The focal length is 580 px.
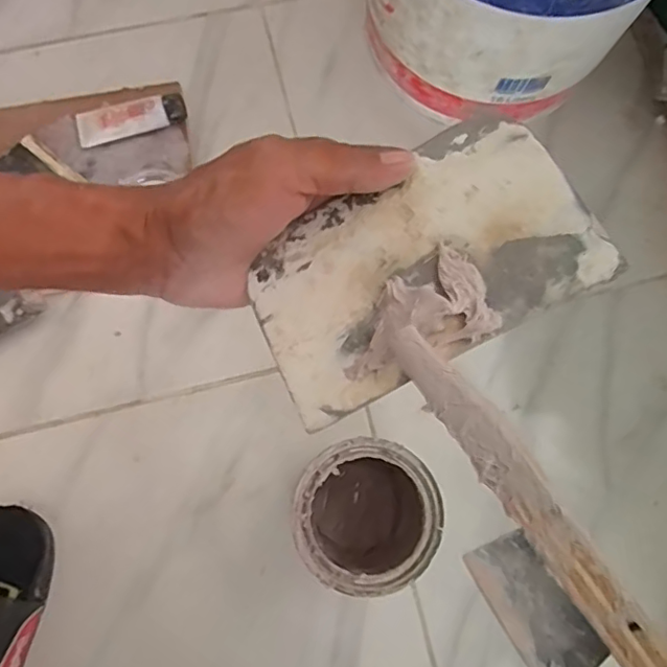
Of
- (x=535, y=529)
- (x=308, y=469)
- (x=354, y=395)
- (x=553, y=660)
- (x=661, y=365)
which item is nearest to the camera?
(x=535, y=529)

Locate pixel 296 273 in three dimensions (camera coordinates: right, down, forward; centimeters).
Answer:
(-1.7, -2.8, 27.1)

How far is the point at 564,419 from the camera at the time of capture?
0.548 m

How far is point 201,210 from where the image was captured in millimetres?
236

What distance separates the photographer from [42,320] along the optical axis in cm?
53.7

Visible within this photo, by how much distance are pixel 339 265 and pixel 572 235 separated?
99mm

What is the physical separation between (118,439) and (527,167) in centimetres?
43.0

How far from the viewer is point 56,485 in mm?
516

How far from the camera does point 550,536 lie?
0.724 ft

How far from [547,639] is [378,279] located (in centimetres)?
41.3

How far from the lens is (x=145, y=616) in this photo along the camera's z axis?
0.500 meters

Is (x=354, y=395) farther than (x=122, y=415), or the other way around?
(x=122, y=415)

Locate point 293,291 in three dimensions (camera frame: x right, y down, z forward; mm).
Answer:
(-19, -20, 270)

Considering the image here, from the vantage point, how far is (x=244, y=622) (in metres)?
0.505

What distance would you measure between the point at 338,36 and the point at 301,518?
50.6cm

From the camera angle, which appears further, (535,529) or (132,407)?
(132,407)

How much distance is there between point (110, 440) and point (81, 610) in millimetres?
143

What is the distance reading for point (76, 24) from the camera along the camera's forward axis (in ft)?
2.024

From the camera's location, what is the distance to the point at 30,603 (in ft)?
1.550

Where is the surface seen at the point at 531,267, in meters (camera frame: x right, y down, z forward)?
(0.080, -0.027, 0.235)

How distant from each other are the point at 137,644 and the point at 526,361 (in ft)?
1.409

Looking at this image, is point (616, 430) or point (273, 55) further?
point (273, 55)

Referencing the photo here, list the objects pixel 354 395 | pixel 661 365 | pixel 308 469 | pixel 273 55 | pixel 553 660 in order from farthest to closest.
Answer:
pixel 273 55 > pixel 661 365 > pixel 553 660 > pixel 308 469 > pixel 354 395
